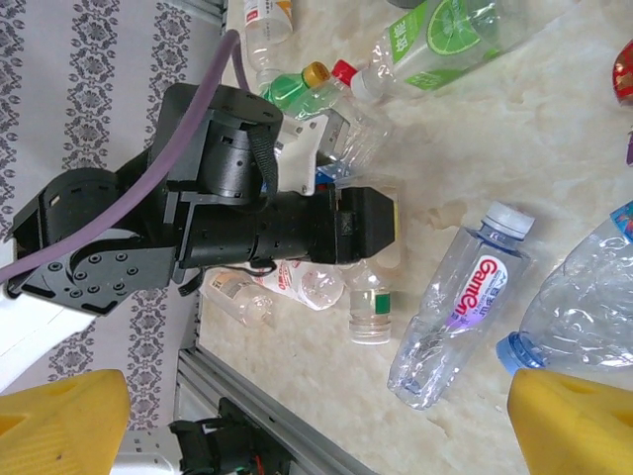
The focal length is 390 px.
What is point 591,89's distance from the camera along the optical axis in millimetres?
275

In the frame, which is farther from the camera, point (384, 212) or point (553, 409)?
point (384, 212)

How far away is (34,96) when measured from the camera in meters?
0.640

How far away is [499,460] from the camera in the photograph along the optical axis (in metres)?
0.312

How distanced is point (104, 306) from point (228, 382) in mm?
473

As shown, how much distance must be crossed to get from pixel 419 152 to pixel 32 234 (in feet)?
1.065

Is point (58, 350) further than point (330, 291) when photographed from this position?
Yes

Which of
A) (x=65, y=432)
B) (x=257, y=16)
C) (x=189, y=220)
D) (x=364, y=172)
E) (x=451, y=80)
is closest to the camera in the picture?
(x=65, y=432)

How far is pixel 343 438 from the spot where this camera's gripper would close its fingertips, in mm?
406

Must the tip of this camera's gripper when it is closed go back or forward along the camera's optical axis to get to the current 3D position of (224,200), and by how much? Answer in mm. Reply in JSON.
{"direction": "forward", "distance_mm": 143}

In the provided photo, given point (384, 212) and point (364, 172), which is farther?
point (364, 172)

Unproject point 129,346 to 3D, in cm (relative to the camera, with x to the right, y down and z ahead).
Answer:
(-37.8, 21.2, 77.8)

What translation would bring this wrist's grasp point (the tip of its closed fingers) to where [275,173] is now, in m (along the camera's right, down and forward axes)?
(-0.026, -0.078, 0.150)

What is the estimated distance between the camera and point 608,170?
0.265 m

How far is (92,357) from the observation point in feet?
2.416

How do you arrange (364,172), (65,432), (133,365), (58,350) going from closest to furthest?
(65,432)
(364,172)
(58,350)
(133,365)

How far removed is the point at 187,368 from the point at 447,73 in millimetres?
727

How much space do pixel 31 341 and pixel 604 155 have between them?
0.396 metres

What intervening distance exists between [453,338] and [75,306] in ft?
0.860

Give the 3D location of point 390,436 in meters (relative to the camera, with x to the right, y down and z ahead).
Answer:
(0.076, 0.201, 0.398)

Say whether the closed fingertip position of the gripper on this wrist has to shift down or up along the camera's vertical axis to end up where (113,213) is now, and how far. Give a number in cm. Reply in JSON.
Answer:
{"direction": "up", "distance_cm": 5.0}

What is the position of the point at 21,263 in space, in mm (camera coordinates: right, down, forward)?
(-148, 11, 193)

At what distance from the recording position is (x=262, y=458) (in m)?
0.556

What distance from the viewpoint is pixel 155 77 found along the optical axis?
75.7cm

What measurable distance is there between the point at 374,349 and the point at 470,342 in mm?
136

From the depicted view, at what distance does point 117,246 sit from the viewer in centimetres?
21.6

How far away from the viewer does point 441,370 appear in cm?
31.5
